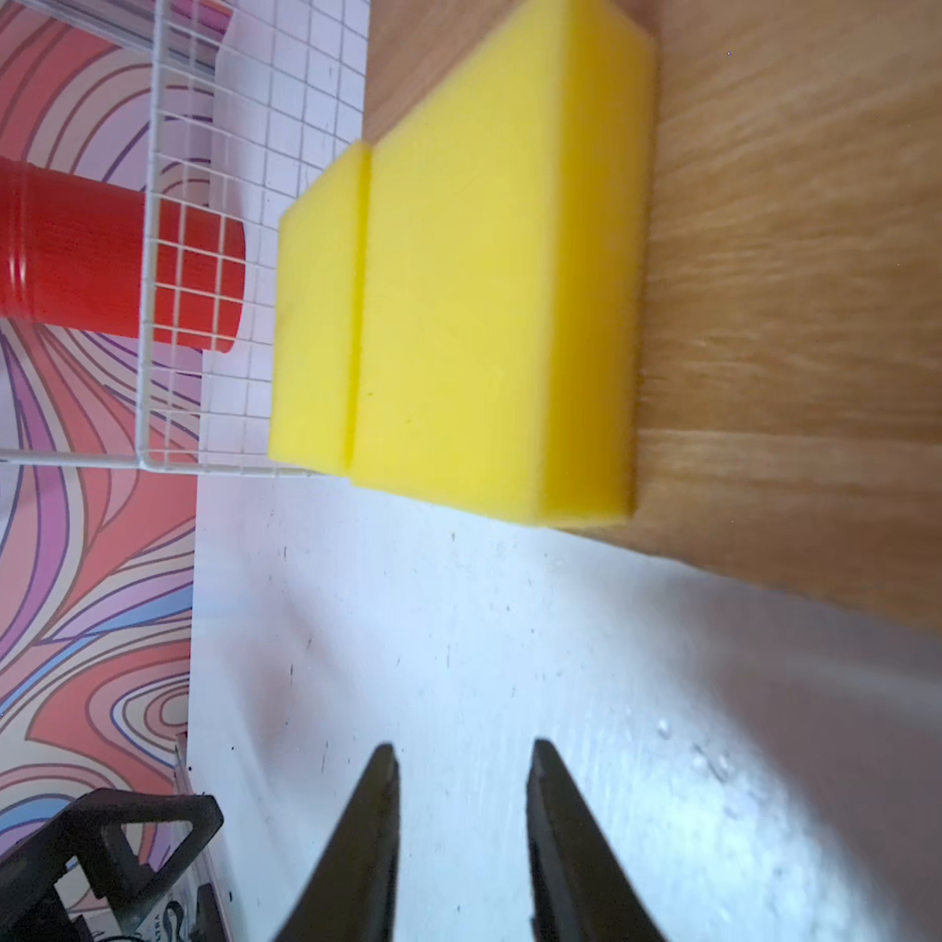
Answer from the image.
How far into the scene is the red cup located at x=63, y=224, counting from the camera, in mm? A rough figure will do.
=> 346
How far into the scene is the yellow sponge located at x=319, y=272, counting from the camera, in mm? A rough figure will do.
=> 160
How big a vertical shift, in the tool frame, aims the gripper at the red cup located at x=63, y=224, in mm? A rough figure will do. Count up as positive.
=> +67
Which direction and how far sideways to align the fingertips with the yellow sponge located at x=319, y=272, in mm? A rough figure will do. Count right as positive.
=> -39
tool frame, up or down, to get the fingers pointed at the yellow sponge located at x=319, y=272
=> up
